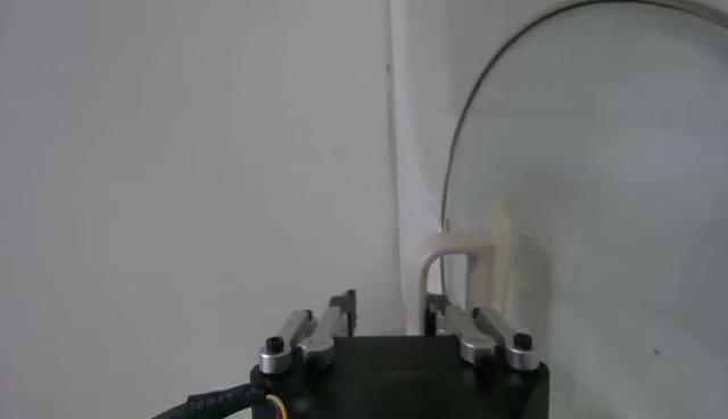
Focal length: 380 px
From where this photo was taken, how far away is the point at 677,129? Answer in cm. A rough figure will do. approximately 12 centimetres
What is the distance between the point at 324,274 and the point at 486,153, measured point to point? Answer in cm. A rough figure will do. approximately 37 centimetres
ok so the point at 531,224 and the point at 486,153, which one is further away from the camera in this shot the point at 486,153
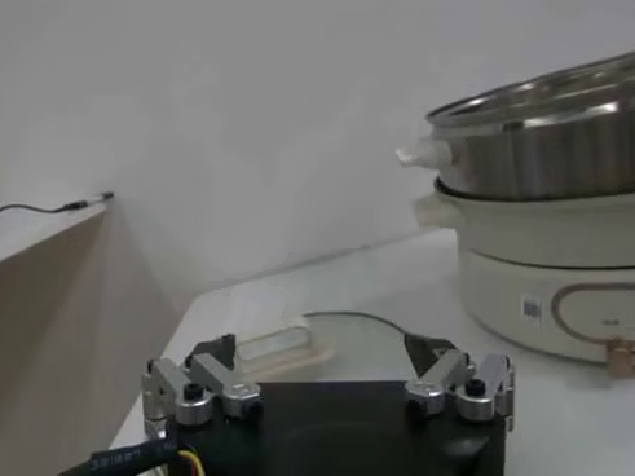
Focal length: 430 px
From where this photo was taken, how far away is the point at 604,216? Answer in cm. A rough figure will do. approximately 30 centimetres
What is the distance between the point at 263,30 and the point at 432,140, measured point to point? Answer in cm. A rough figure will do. approximately 41 centimetres
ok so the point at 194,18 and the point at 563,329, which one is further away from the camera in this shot the point at 194,18
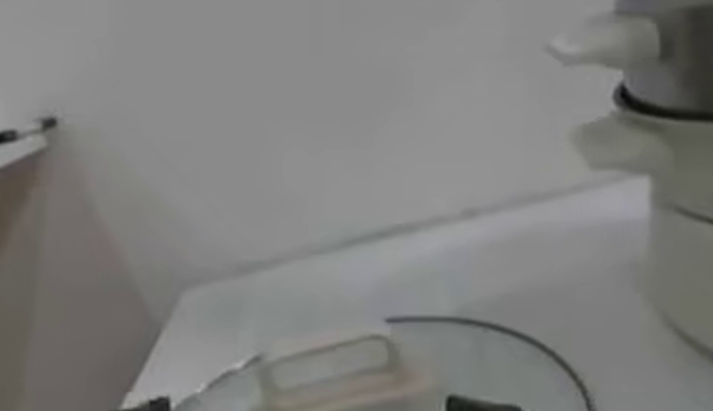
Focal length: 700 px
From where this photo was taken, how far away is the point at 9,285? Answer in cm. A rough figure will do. approximately 79 centimetres
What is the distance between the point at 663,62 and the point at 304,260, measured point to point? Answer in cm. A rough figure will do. approximately 46 centimetres
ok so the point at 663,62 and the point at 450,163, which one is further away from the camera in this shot the point at 450,163
